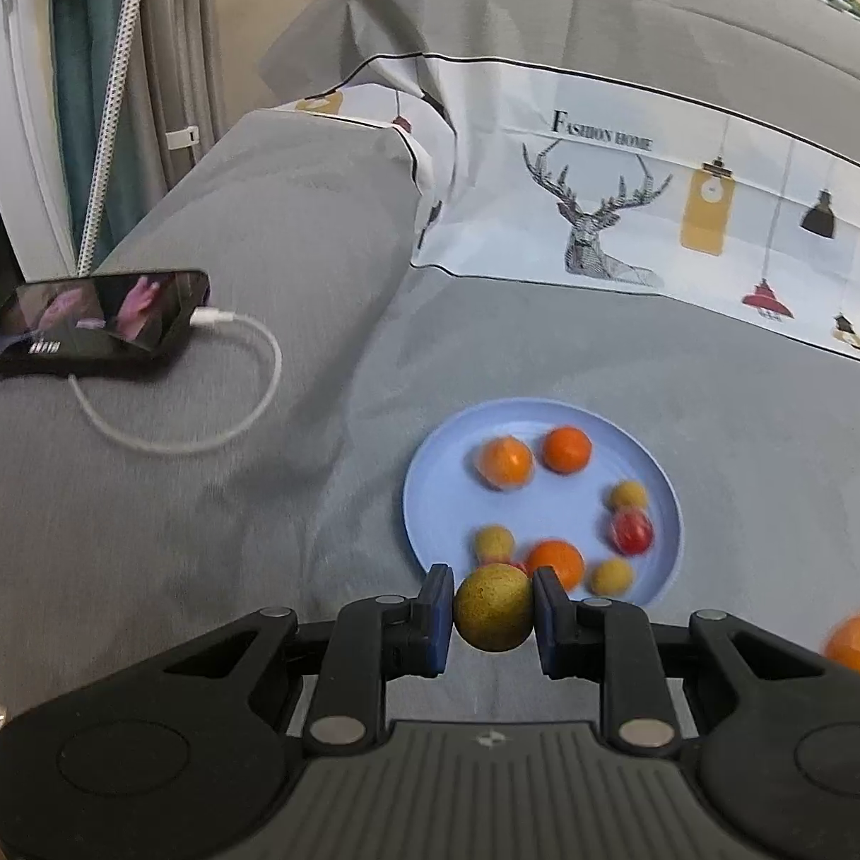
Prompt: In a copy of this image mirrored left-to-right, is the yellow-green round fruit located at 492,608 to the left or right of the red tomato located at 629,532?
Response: right

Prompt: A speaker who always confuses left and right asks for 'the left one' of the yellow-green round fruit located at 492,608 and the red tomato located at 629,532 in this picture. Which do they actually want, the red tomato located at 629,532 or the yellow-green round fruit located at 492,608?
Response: the red tomato

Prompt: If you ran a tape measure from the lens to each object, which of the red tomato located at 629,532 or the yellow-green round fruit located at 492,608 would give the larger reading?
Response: the red tomato

